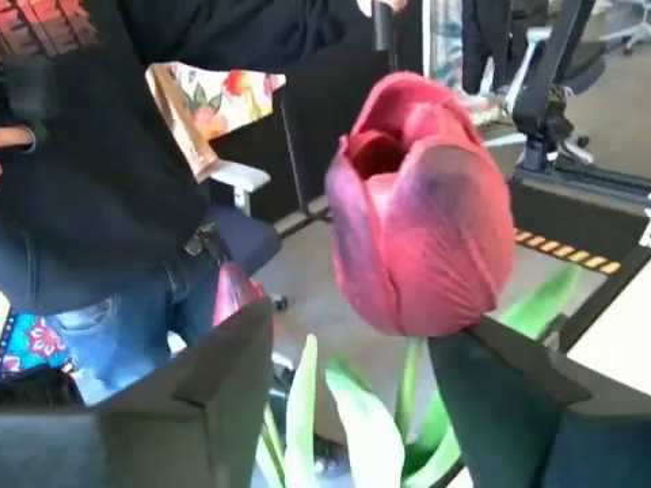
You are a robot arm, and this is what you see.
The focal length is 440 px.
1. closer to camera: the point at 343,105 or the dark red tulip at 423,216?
The dark red tulip at 423,216
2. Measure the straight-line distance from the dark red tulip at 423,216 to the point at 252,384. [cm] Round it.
Roughly 4cm
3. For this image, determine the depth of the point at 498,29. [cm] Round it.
Roughly 223cm
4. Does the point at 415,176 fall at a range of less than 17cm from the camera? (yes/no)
Yes
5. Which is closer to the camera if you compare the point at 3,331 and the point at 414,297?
The point at 414,297
